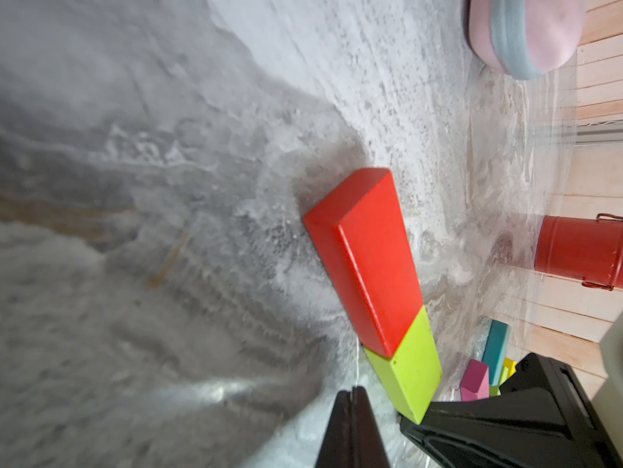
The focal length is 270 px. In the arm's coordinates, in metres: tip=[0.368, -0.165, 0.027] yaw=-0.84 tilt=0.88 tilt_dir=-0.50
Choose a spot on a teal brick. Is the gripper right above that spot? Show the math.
Teal brick: at (497, 349)
Going straight down, the gripper lands at: (330, 384)
Offset right in the picture ≈ 0.221 m
Offset up in the picture ≈ -0.084 m (measured in the arm's xy plane; from this camera angle, the point appears above the landing spot)
Picture right, in the arm's axes = (cos(yaw), sin(yaw)) = (cos(-0.84), sin(-0.84)) = (0.667, -0.745)
Picture up, in the arm's axes = (-sin(yaw), cos(yaw)) = (0.745, 0.667)
Move = offset right × picture right + offset up × picture up = 0.221 × (0.667, -0.745) + (-0.084) × (0.745, 0.667) = (0.085, -0.221) m
Goal = tip + move = (0.368, -0.165) + (0.085, -0.221) = (0.453, -0.386) m
Length of the move = √(0.085² + (-0.221)²) = 0.237 m
Lined up (within 0.02 m)? 0.237 ≥ 0.02, so no
